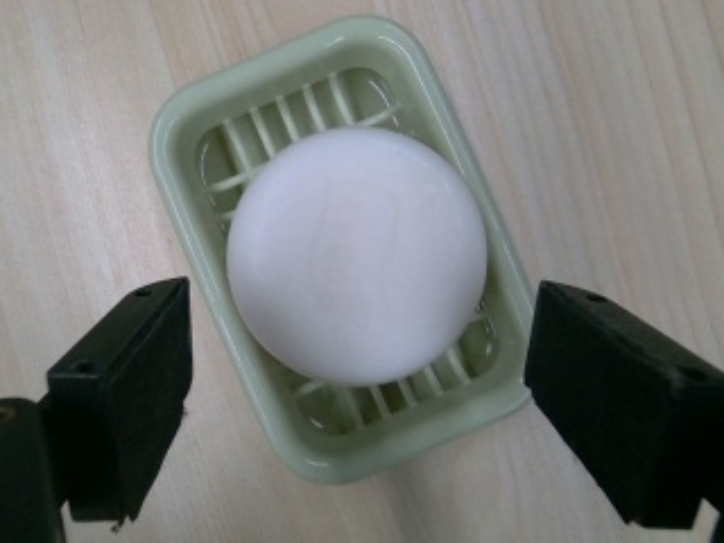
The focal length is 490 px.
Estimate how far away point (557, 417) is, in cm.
8.9
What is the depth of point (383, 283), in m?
0.115
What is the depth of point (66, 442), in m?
0.066
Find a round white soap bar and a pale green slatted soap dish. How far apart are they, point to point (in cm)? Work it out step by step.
Round white soap bar: at (356, 263), depth ~ 11.5 cm
Pale green slatted soap dish: at (243, 102), depth ~ 14.5 cm
Gap in the image plane ~ 5.7 cm
Depth gap = 14.5 - 11.5 = 3.0 cm
Distance = sqrt(gap in the image plane**2 + depth gap**2) = sqrt(5.7**2 + 3.0**2) = 6.4 cm
